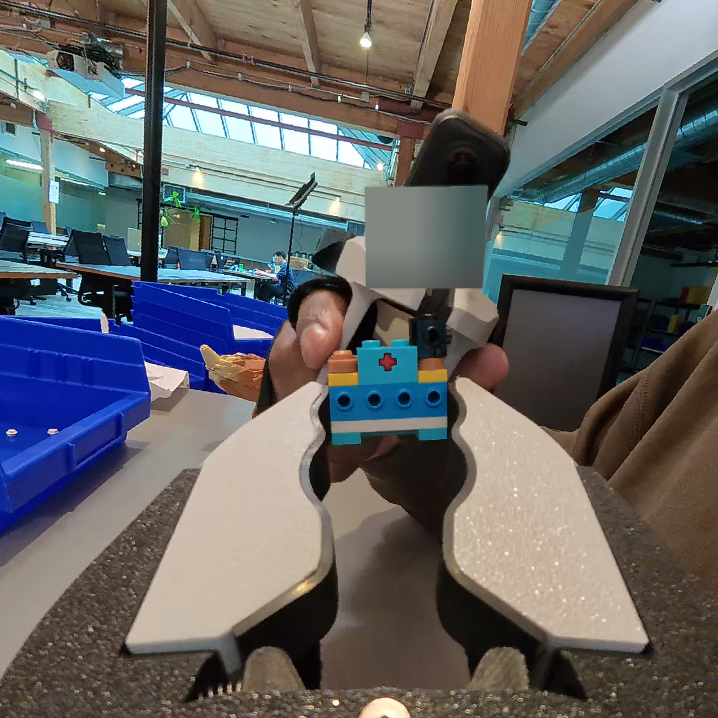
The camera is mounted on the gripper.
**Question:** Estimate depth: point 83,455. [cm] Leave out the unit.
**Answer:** 35.3

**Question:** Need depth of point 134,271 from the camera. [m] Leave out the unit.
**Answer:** 4.250

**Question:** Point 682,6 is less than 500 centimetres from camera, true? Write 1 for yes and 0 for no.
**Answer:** 1

